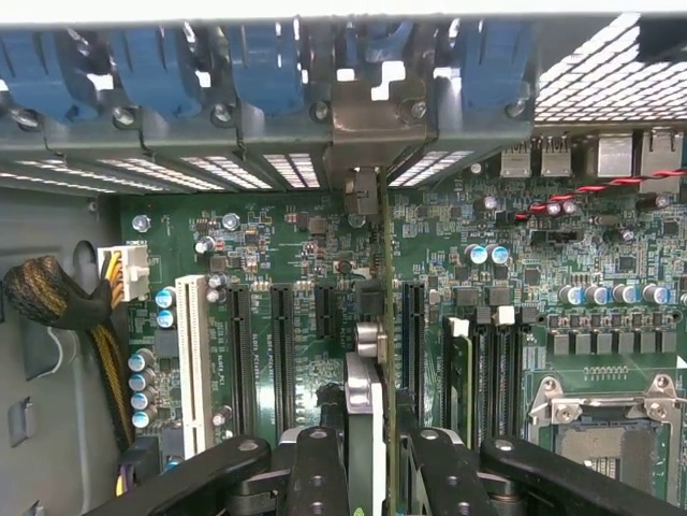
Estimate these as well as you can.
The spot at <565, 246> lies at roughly 7.9 in from the camera.
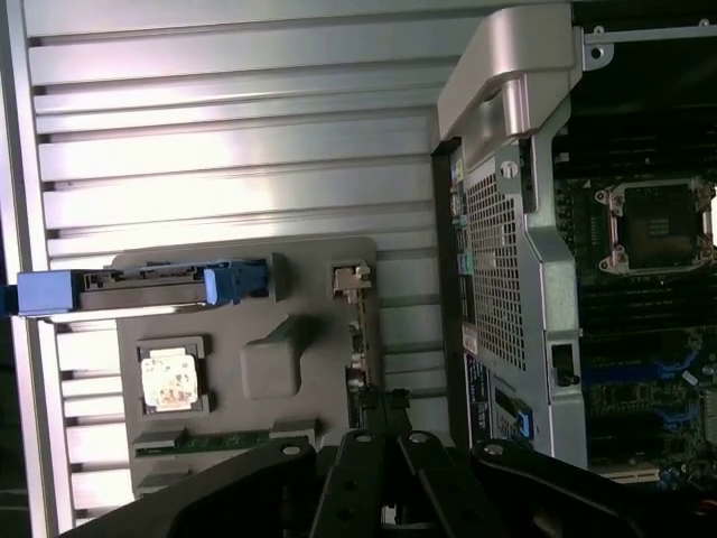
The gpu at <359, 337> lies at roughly 11.8 in from the camera.
